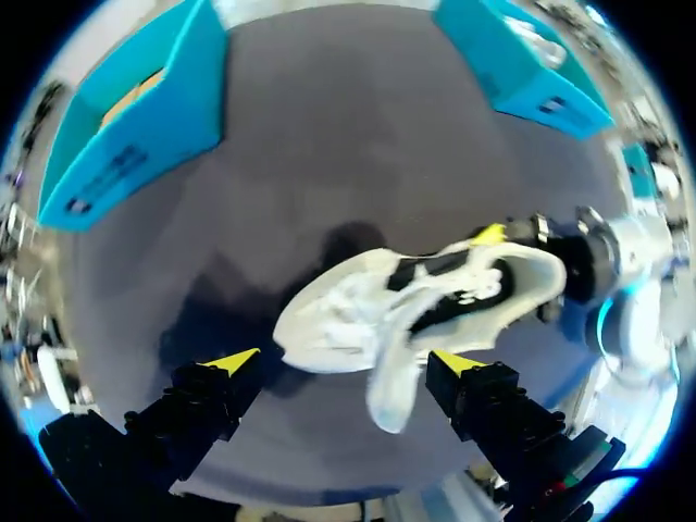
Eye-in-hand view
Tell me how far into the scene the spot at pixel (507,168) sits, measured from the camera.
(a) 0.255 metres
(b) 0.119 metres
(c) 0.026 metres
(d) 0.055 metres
(a) 0.255 metres
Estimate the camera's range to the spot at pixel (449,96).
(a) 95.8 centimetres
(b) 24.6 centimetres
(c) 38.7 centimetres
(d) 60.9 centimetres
(b) 24.6 centimetres
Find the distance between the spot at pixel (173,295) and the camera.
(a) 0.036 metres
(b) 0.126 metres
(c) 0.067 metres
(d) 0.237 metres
(d) 0.237 metres
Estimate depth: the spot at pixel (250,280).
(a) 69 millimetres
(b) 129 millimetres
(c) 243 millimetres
(c) 243 millimetres
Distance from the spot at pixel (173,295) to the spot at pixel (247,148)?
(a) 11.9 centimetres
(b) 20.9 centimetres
(b) 20.9 centimetres
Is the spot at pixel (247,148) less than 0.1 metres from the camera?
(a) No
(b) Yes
(a) No
